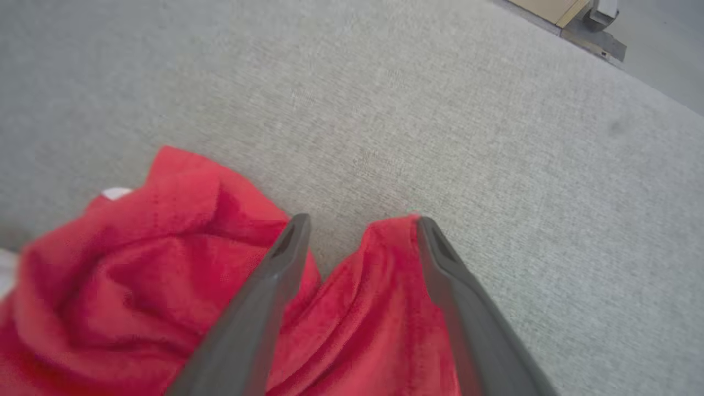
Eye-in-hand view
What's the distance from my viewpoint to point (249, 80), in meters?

approx. 0.141m

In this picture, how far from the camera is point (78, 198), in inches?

approx. 4.9in

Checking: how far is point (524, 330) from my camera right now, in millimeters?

approx. 122mm

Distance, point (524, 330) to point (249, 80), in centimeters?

approx. 18.1cm

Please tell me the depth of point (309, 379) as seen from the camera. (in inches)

approx. 4.0in

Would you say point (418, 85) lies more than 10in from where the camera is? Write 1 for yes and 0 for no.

0

